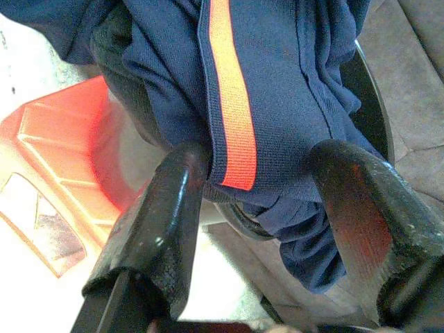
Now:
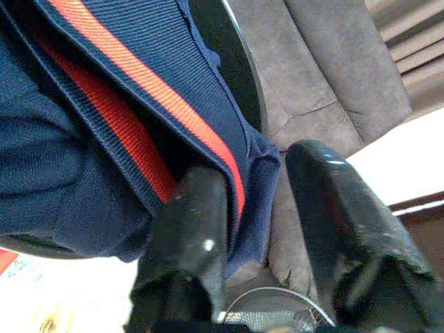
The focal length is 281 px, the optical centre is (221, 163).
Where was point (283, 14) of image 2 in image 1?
[411, 44]
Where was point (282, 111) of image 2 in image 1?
[400, 143]
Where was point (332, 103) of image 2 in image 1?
out of view
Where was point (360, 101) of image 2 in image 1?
out of view
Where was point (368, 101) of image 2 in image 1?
out of view
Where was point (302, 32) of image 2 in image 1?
[433, 62]
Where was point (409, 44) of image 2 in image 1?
out of view
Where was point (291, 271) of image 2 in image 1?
hidden
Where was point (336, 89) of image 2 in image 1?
out of view
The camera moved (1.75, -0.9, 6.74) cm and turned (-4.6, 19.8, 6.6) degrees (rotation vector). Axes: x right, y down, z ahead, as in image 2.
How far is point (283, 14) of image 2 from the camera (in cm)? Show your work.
Match in image 1: (411, 44)
Lens distortion: small
Corrected for the turn = (411, 44) rotated by (4.6, -19.8, -6.6) degrees = (283, 22)
Disparity in y = 22 - 14 = 8 px, too small to triangulate
Depth ≈ 84.2 cm
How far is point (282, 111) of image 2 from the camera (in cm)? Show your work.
Match in image 1: (400, 143)
Lens distortion: small
Corrected for the turn = (400, 143) rotated by (4.6, -19.8, -6.6) degrees = (281, 111)
Disparity in x = 281 - 282 = -1 px, too small to triangulate
Depth ≈ 94.7 cm
